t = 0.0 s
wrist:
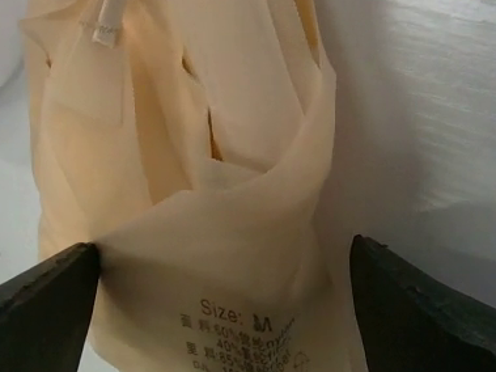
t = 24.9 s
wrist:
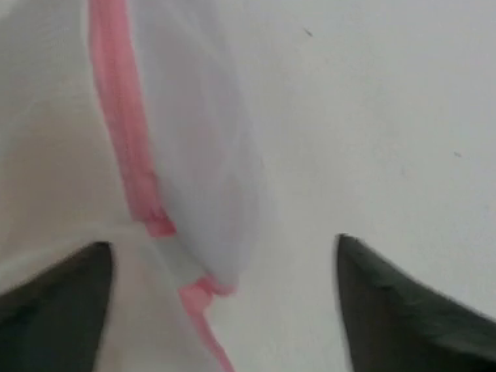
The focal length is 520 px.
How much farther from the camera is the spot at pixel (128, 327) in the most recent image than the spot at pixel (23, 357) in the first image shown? 19.7 centimetres.
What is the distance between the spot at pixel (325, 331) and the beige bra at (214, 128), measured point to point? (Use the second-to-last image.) About 5.9 centimetres.
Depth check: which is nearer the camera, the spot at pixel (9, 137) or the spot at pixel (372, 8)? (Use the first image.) The spot at pixel (372, 8).
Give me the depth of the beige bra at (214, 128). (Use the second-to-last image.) About 11.5 centimetres.
